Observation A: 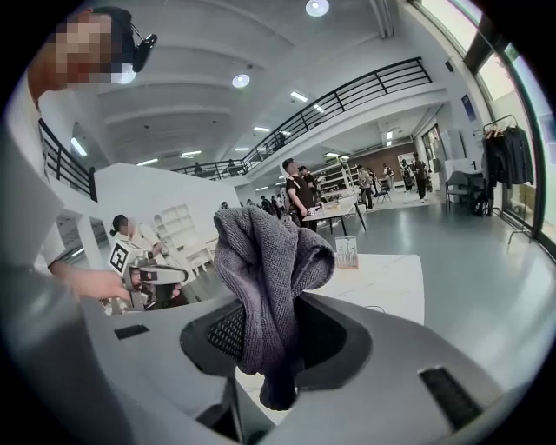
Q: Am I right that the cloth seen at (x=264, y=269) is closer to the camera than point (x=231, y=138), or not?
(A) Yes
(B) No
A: (A) Yes
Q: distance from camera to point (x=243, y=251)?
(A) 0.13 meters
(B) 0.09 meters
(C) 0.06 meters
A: (B) 0.09 meters
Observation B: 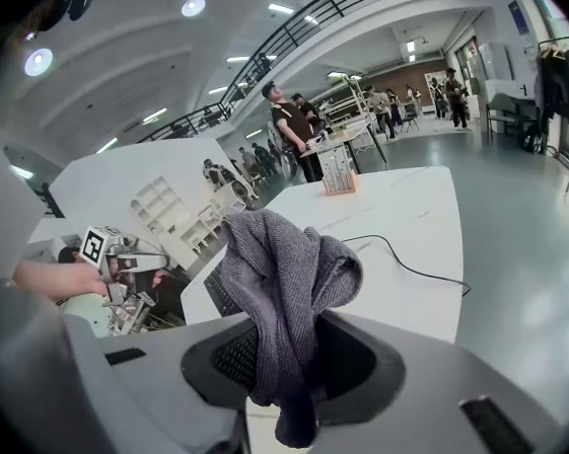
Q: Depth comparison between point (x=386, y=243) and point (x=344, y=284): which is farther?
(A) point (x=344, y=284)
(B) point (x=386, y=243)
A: (B) point (x=386, y=243)
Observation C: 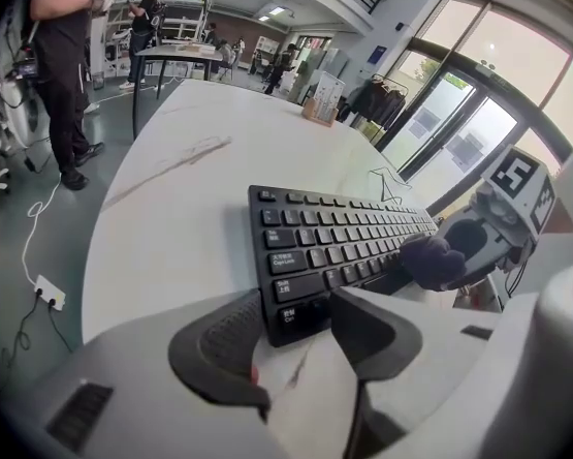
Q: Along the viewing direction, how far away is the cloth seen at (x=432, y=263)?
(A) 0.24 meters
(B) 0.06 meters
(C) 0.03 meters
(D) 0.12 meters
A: (D) 0.12 meters
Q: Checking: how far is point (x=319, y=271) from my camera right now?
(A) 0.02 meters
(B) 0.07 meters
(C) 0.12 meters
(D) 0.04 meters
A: (C) 0.12 meters
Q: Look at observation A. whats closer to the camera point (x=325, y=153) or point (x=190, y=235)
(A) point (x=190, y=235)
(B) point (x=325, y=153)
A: (A) point (x=190, y=235)
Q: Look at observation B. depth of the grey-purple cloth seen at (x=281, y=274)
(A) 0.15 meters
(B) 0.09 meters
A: (B) 0.09 meters
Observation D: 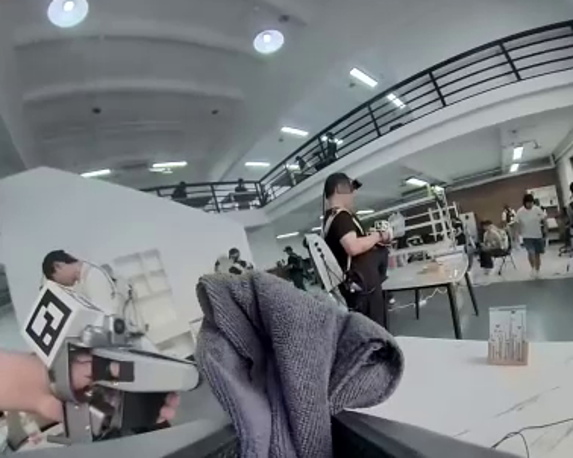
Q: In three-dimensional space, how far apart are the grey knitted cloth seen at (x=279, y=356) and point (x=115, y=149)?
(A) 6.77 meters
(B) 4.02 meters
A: (A) 6.77 meters
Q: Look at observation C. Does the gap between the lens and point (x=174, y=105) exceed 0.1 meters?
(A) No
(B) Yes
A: (B) Yes
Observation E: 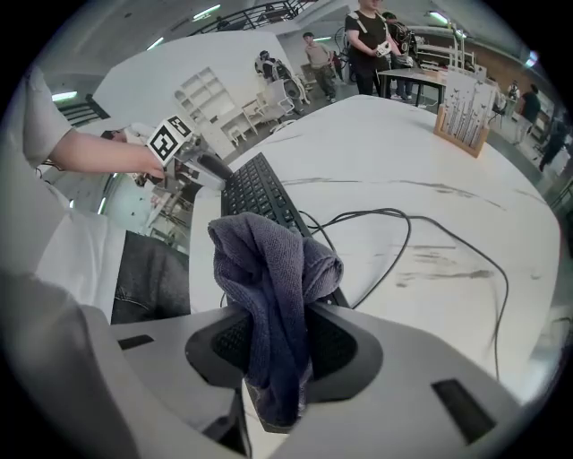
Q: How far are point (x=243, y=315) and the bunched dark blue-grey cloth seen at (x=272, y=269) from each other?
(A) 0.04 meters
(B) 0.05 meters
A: (A) 0.04 meters
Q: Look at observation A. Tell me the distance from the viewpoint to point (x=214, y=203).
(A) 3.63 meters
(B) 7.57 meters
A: (A) 3.63 meters
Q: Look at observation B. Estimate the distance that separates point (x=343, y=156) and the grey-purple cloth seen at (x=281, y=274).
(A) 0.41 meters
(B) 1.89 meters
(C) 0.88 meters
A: (A) 0.41 meters
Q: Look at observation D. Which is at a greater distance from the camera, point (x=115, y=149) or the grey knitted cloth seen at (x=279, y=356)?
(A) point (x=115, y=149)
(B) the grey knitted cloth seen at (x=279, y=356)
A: (A) point (x=115, y=149)
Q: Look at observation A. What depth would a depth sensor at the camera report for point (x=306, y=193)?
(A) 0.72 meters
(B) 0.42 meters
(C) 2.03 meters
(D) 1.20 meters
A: (C) 2.03 meters
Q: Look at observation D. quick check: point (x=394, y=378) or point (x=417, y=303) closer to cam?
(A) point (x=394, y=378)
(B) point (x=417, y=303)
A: (A) point (x=394, y=378)
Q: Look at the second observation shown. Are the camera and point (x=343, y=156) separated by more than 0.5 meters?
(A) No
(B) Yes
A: (A) No
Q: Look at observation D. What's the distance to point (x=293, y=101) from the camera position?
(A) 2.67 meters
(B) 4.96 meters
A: (B) 4.96 meters
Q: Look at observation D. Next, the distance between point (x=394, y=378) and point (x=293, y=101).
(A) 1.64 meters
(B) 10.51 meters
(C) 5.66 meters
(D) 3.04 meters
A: (C) 5.66 meters
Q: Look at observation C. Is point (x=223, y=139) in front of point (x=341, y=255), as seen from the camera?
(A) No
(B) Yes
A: (A) No
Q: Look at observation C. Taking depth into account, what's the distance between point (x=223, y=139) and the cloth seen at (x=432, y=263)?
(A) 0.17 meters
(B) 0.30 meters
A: (B) 0.30 meters
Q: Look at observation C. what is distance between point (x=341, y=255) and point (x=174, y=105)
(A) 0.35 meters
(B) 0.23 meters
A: (A) 0.35 meters
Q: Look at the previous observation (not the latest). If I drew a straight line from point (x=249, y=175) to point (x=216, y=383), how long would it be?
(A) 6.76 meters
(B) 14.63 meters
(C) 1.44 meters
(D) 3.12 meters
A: (A) 6.76 meters
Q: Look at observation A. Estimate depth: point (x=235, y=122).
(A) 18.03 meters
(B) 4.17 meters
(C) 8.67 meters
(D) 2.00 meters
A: (B) 4.17 meters
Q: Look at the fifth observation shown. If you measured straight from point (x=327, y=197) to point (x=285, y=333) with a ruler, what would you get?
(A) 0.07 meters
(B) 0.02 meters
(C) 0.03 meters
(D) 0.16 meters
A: (D) 0.16 meters
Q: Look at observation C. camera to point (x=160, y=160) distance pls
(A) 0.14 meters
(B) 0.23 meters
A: (A) 0.14 meters
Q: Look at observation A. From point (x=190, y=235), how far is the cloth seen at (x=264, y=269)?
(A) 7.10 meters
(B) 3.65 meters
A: (B) 3.65 meters
